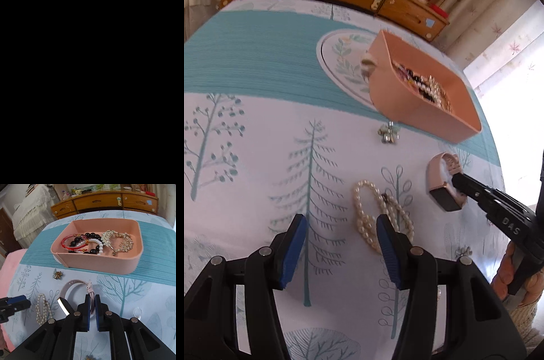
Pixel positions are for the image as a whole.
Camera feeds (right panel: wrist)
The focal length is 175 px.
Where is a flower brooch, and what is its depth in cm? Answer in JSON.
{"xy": [389, 133], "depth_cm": 17.2}
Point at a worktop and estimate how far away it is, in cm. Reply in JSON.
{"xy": [234, 168], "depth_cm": 12.0}
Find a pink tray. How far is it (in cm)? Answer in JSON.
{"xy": [417, 117], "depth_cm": 17.6}
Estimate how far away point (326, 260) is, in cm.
12.3
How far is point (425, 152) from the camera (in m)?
0.190
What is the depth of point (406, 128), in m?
0.190
